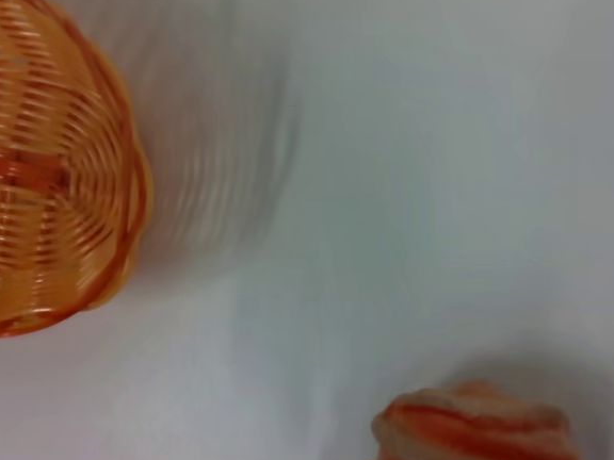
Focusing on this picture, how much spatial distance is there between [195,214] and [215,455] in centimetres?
8.9

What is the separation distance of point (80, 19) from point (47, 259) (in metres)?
0.10

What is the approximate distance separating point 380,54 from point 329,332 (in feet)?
0.32

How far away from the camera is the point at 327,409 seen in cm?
22.3

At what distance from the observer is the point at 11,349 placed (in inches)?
10.78

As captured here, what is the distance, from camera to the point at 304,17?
0.23 metres

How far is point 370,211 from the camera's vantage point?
0.22 meters

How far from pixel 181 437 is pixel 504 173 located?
15.0 cm

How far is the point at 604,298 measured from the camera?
0.632 ft

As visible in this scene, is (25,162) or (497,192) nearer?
(497,192)

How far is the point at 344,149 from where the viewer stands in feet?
0.73

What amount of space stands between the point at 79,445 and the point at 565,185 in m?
0.21

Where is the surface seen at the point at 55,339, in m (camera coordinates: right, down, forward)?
(-0.102, 0.045, 0.266)

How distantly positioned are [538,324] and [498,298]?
0.046 ft

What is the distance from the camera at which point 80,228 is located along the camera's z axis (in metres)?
0.25

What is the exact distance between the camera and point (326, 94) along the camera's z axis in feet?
0.74

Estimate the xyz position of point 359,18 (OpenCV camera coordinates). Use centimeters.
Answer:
(1.8, -7.3, 22.3)

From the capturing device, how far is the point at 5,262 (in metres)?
0.25

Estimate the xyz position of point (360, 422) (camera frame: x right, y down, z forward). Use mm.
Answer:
(18, 65, 218)

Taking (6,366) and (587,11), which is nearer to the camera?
(587,11)
